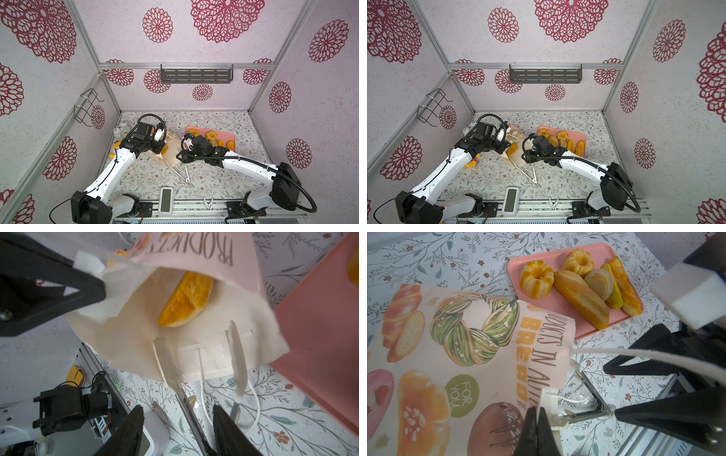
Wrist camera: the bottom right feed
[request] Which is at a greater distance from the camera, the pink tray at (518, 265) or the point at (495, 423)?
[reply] The pink tray at (518, 265), by depth.
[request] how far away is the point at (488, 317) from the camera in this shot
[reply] It's 14.9 centimeters away.
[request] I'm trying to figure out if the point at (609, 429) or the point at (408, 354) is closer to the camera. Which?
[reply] The point at (408, 354) is closer.
